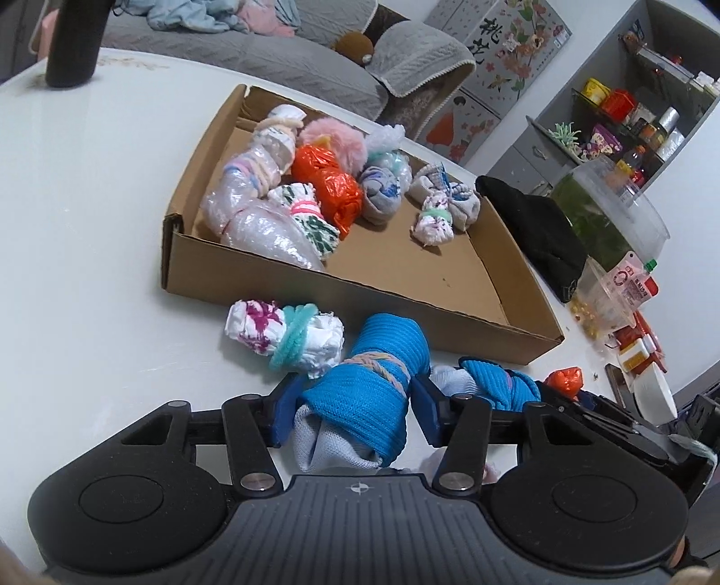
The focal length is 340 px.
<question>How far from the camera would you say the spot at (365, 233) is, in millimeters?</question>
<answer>288</answer>
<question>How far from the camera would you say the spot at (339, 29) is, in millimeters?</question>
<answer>1234</answer>
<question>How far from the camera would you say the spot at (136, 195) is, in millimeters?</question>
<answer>189</answer>
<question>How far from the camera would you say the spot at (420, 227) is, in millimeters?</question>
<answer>318</answer>
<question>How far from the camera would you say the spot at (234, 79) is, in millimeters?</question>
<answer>388</answer>
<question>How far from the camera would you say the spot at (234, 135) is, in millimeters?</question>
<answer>286</answer>
